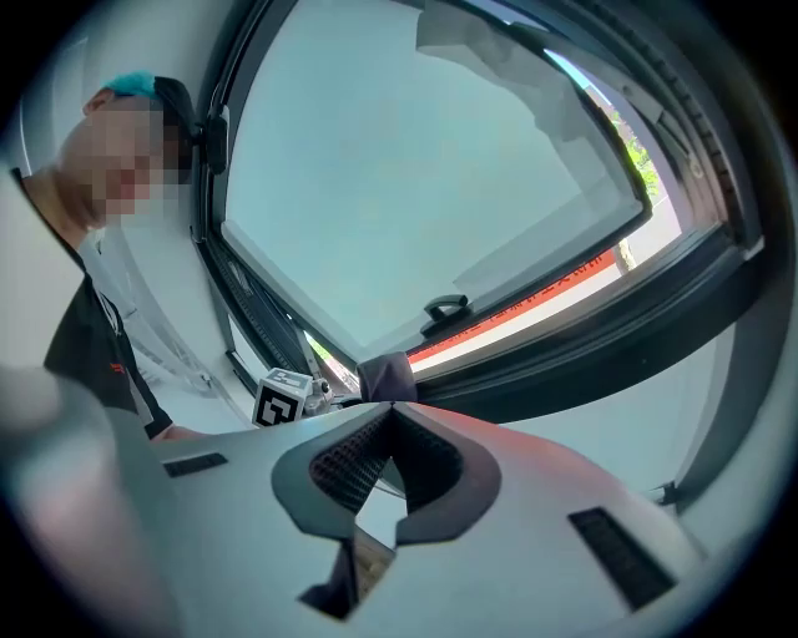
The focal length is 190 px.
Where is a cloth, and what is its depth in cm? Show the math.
Pixel: (388, 378)
Edges: (359, 382), (413, 375)
Size in the image = √((413 − 359)² + (382 − 375)²) = 54 px
Actual size ≈ 7.7 cm
Distance = focal length × actual size ÷ size in the image = 190 × 7.7 ÷ 54 = 27.1 cm
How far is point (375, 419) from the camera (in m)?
0.087
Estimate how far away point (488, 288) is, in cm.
32.4
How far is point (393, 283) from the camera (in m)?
0.406
